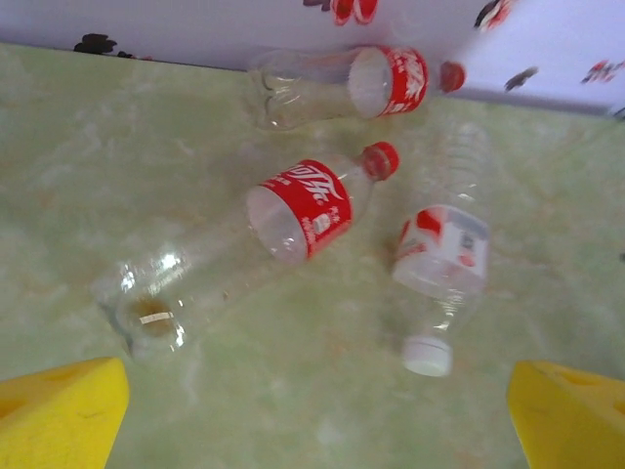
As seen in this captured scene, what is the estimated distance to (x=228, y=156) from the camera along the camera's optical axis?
30.8cm

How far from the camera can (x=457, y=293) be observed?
286 millimetres

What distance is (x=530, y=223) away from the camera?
42.5cm

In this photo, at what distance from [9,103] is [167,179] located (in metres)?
0.114

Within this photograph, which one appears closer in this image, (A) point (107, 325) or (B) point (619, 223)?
(A) point (107, 325)

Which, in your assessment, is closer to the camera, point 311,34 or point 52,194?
point 52,194

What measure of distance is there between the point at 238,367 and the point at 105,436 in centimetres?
17.1

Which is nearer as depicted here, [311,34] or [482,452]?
[482,452]

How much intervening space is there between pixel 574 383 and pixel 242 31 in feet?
1.140

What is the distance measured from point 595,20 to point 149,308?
541mm

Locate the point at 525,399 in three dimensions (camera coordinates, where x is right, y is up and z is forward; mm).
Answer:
(48, -37, 85)

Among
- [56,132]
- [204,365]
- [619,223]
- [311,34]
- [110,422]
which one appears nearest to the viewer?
[110,422]

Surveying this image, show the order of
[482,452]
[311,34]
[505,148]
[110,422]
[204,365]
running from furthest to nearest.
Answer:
[505,148] → [311,34] → [482,452] → [204,365] → [110,422]

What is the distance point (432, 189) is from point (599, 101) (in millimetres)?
479

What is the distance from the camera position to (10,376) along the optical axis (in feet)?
0.672

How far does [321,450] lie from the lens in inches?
9.85

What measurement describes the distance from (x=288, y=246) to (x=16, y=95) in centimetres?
21.7

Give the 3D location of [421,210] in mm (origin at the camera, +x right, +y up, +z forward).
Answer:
(88, 19, 311)

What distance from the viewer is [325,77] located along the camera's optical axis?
13.70 inches

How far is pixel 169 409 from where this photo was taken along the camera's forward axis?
0.226 metres

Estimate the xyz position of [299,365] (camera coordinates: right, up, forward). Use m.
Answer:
(-0.009, -0.091, 0.266)

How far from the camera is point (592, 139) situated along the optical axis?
0.555 metres

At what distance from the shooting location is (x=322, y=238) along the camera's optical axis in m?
0.256
